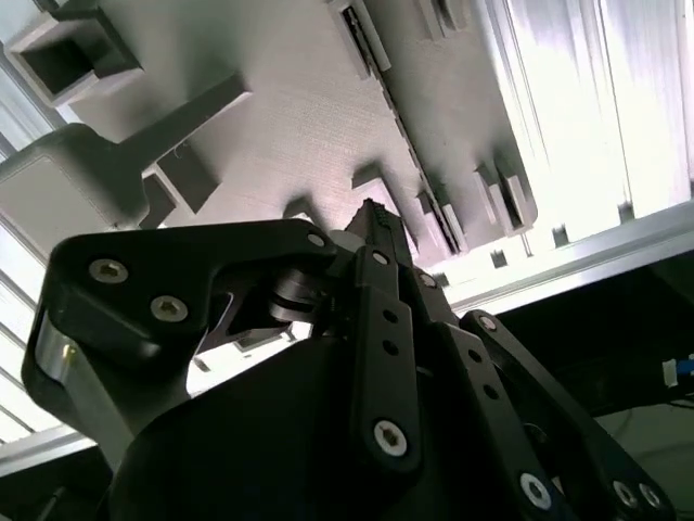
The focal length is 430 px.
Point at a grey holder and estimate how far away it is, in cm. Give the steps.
Position in the image: (71, 54)
Opposite edges: (30, 86), (113, 28)
Apparent size = sqrt((113 - 30)**2 + (86 - 28)**2) = 101 px
Actual size ~ 4.7 cm
Depth = focal length * actual size / apparent size = 430 * 4.7 / 101 = 20.0 cm
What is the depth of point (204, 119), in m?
0.167
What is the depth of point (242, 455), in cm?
6.1
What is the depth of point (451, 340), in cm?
9.9
